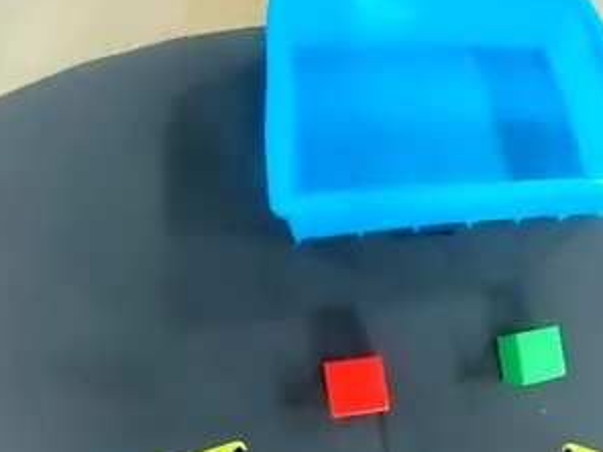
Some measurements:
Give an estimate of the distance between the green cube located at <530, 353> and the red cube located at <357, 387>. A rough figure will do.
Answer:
97 mm
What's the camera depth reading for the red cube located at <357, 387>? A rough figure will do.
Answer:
206 mm
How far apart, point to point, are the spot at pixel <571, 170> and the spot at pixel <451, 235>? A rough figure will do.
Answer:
109 mm
